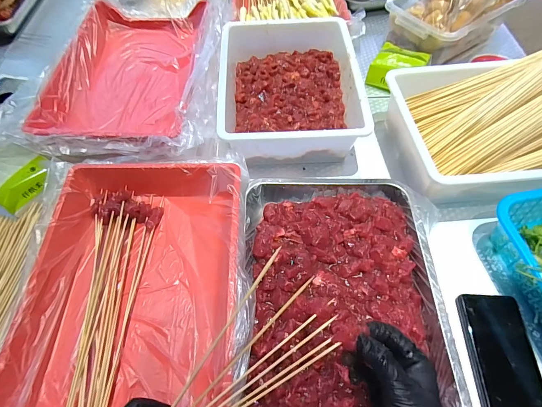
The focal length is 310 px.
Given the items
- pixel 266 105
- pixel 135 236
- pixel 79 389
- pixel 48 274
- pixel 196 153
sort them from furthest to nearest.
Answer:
1. pixel 266 105
2. pixel 196 153
3. pixel 135 236
4. pixel 48 274
5. pixel 79 389

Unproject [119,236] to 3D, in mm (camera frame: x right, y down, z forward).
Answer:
(-222, 48, 442)

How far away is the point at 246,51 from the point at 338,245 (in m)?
0.458

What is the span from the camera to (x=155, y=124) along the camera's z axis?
1.804 feet

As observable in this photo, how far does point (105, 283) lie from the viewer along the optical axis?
40.6 centimetres

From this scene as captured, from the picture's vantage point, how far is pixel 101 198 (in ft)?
1.533

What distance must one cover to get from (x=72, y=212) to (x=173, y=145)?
17.5 cm

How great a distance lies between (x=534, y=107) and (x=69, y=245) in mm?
673

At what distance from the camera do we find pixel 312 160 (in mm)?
562

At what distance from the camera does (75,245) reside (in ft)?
1.412

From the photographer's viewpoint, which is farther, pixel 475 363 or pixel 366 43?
pixel 366 43

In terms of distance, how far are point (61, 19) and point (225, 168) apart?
860 mm

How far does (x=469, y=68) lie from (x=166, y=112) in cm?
52.3

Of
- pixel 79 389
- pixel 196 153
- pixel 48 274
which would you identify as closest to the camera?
pixel 79 389

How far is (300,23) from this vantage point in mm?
645

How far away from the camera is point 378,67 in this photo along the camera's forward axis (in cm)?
63.8

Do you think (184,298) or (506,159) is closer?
(184,298)

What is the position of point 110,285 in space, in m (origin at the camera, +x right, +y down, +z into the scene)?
(-0.217, 0.110, 0.405)

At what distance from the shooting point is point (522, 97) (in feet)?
1.527

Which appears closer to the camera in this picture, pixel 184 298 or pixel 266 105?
pixel 184 298

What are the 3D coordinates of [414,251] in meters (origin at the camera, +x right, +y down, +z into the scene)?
(0.198, 0.067, 0.440)

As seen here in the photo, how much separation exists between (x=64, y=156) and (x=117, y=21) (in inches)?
15.78

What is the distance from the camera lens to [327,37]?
0.651 meters
